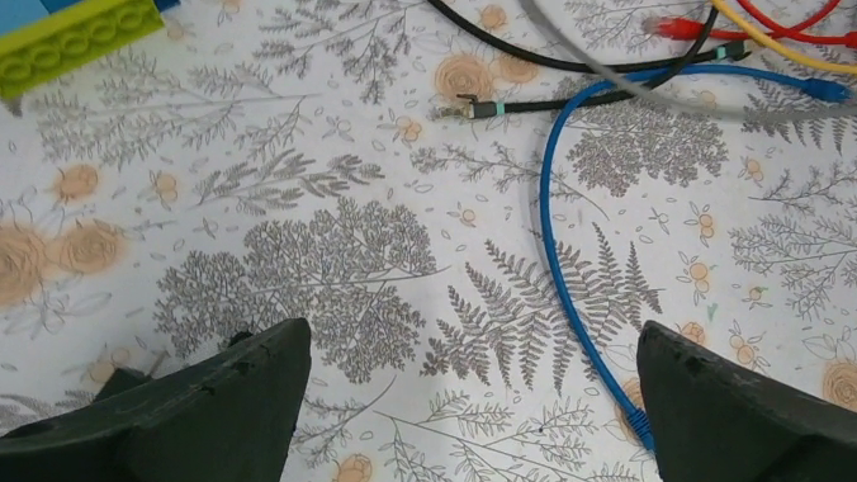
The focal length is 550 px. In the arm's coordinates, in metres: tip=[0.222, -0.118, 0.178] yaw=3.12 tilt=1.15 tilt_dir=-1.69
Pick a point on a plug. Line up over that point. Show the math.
Plug: pixel (823, 90)
Going straight down, the gripper lands at: (412, 373)
Offset right in the image ≈ 0.299 m
Offset up in the image ≈ 0.209 m
Image right, in the arm's axes = (cos(yaw), sin(yaw)) = (cos(3.12), sin(3.12)) = (-1.000, 0.022)
Image up, in the arm's axes = (-sin(yaw), cos(yaw)) = (-0.022, -1.000)
Move = offset right * image right + offset up * image up = 0.299 * (-1.000, 0.022) + 0.209 * (-0.022, -1.000) = (-0.304, -0.202) m
New position = tip + move = (0.222, -0.118) + (-0.304, -0.202) = (-0.082, -0.320) m
Length of the move = sqrt((-0.304)^2 + (-0.202)^2) = 0.365 m
Already lined up (within 0.02 m)? 0.365 >= 0.02, so no
